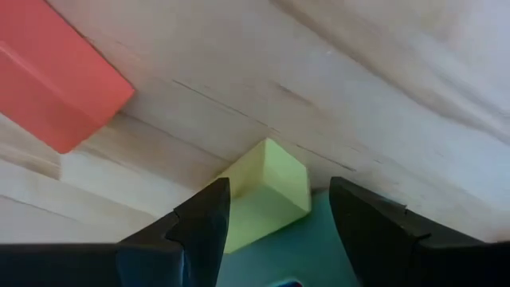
The Euclidean distance from the gripper fingertips to the orange block at (64, 91) is 3.5 inches.
The hand-frame displacement from the fingertips to the yellow-green block at (269, 186) is 0.2 inches left, 0.1 inches up and 0.1 inches back.
